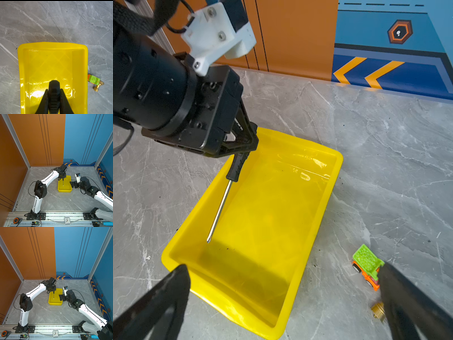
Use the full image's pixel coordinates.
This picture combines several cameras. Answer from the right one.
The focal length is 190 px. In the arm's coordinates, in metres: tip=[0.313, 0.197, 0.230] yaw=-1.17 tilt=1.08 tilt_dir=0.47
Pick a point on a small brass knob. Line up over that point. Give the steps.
Small brass knob: pixel (378, 312)
Where the gripper would land: (305, 298)
Gap right in the image ~ 0.093 m
Gap up in the image ~ -0.013 m
Image right, in the arm's axes = (cos(yaw), sin(yaw)) = (cos(-1.17), sin(-1.17)) = (0.390, -0.921)
Image up, in the arm's axes = (-sin(yaw), cos(yaw)) = (0.921, 0.390)
Move = gap right * image right + gap up * image up = 0.093 * (0.390, -0.921) + (-0.013) * (0.921, 0.390) = (0.024, -0.091) m
New position = tip + move = (0.313, 0.197) + (0.024, -0.091) = (0.337, 0.106) m
Distance to move = sqrt(0.024**2 + (-0.091)**2) = 0.094 m
Lined up before moving (within 0.02 m)? 0.094 >= 0.02, so no
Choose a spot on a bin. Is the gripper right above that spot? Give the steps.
Bin: pixel (300, 141)
Where the gripper would land: (305, 298)
Gap right in the image ~ 0.006 m (as if seen from straight overhead; perspective puts the point's pixel left of the landing spot)
Gap up in the image ~ 0.209 m
Image right, in the arm's axes = (cos(yaw), sin(yaw)) = (cos(-1.17), sin(-1.17)) = (0.390, -0.921)
Image up, in the arm's axes = (-sin(yaw), cos(yaw)) = (0.921, 0.390)
Move = gap right * image right + gap up * image up = 0.006 * (0.390, -0.921) + 0.209 * (0.921, 0.390) = (0.195, 0.076) m
New position = tip + move = (0.313, 0.197) + (0.195, 0.076) = (0.508, 0.273) m
Distance to move = sqrt(0.195**2 + 0.076**2) = 0.209 m
Lined up (within 0.02 m)? 0.209 >= 0.02, so no
